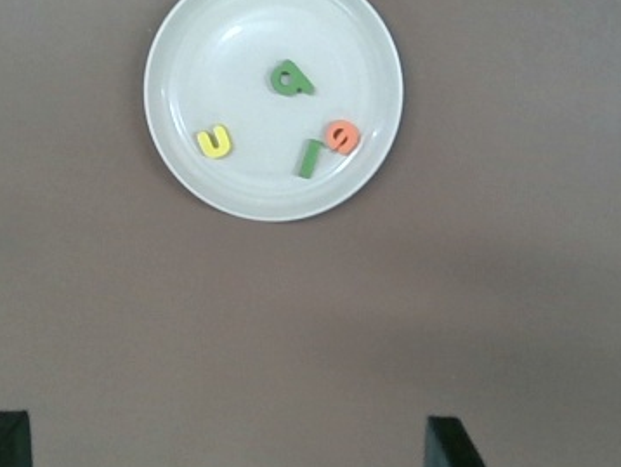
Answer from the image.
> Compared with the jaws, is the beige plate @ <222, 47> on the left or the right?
Left.
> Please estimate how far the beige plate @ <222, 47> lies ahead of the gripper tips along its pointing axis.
Roughly 0.380m.
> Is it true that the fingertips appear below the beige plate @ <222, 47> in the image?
Yes.
